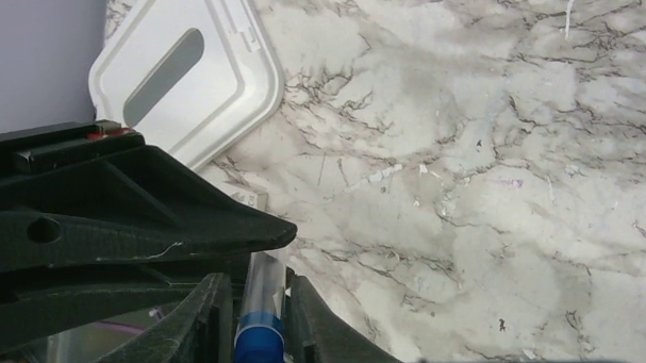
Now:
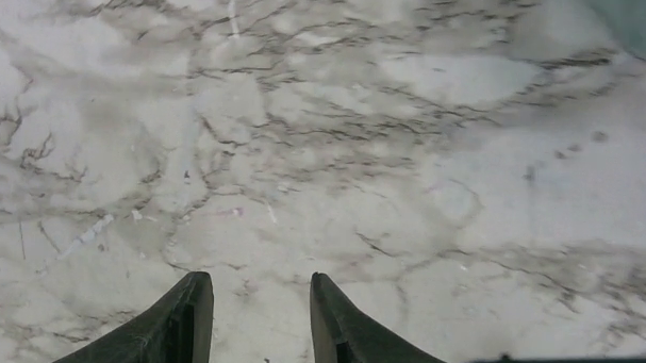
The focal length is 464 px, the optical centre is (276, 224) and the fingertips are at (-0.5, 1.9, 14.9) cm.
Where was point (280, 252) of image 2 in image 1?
[548, 228]
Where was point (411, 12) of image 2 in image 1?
out of view
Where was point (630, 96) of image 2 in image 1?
out of view
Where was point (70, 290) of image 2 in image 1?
[346, 218]
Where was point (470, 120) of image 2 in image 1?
out of view
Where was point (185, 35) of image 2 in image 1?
[517, 24]
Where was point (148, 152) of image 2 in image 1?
[450, 119]
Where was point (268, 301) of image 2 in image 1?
[521, 269]
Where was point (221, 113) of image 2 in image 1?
[529, 95]
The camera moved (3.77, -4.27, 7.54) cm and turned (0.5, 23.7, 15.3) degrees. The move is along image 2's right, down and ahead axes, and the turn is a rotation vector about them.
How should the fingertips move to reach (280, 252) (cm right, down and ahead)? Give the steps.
In image 1: (548, 228)
Lens distortion: small
Without the rotation = (548, 228) rotated by (-0.5, -23.7, -15.3) degrees = (326, 192)
Parallax in y = 192 − 252 = -60 px
Pixels from centre = 192 − 224 = -32 px
Depth = (focal length × move down − pixels from centre × move ahead) ÷ parallax = (464 × (-4.27) − (-32) × 7.54) ÷ (-60) = (-1981.28 − (-241.28)) ÷ (-60) = -1740 ÷ (-60) = 29.0 cm
Right of the camera = (x − centre x) × depth ÷ focal length = (280 − 276) × 29.0 ÷ 464 = 0.2 cm
Down from the camera = (y − centre y) × depth ÷ focal length = (252 − 224) × 29.0 ÷ 464 = 1.8 cm
From the fingertips = (right, down, depth) − fingertips = (0.2, 1.8, 29.0) − (-0.5, 1.9, 14.9) = (0.7, -0.1, 14.1) cm
If I closed now, would that point be between the fingertips? no
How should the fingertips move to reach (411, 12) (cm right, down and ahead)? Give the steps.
In image 1: out of view, so can't triangulate
Depth ≈ 23.3 cm
Right of the camera = (x − centre x) × depth ÷ focal length = (411 − 276) × 23.3 ÷ 464 = 6.8 cm
Down from the camera = (y − centre y) × depth ÷ focal length = (12 − 224) × 23.3 ÷ 464 = -10.6 cm
From the fingertips = (right, down, depth) − fingertips = (6.8, -10.6, 23.3) − (-0.5, 1.9, 14.9) = (7.3, -12.5, 8.4) cm
If I closed now, would that point be between the fingertips? no
